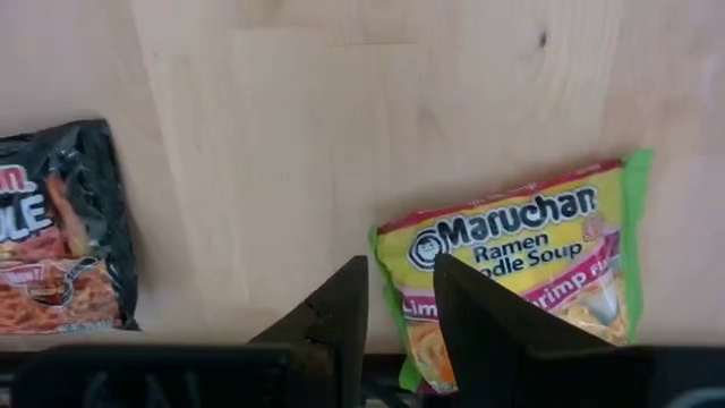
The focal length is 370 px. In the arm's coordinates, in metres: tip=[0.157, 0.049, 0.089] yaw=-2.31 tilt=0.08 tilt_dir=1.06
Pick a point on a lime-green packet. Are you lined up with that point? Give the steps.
Lime-green packet: at (521, 266)
Spot straight below the gripper: (398, 174)
Gap right in the picture ≈ 0.064 m
Gap up in the picture ≈ -0.040 m
Picture right, in the arm's axes = (cos(yaw), sin(yaw)) = (cos(-2.31), sin(-2.31)) = (-0.674, -0.739)
Picture up, in the arm's axes = (-sin(yaw), cos(yaw)) = (0.739, -0.674)
Move = gap right · picture right + gap up · picture up = 0.064 · (-0.674, -0.739) + (-0.040) · (0.739, -0.674) = (-0.073, -0.020) m
New position = tip + move = (0.157, 0.049) + (-0.073, -0.020) = (0.084, 0.029) m
Distance to move = √((-0.073)² + (-0.020)²) = 0.076 m
Lined up (within 0.02 m)? 0.076 ≥ 0.02, so no
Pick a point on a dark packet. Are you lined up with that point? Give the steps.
Dark packet: at (57, 227)
Spot straight below the gripper: (398, 174)
Gap right in the picture ≈ -0.180 m
Gap up in the picture ≈ -0.025 m
Picture right, in the arm's axes = (cos(yaw), sin(yaw)) = (cos(-2.31), sin(-2.31)) = (-0.674, -0.739)
Picture up, in the arm's axes = (-sin(yaw), cos(yaw)) = (0.739, -0.674)
Move = gap right · picture right + gap up · picture up = -0.180 · (-0.674, -0.739) + (-0.025) · (0.739, -0.674) = (0.103, 0.150) m
New position = tip + move = (0.157, 0.049) + (0.103, 0.150) = (0.260, 0.199) m
Distance to move = √(0.103² + 0.150²) = 0.182 m
Lined up (within 0.02 m)? 0.182 ≥ 0.02, so no
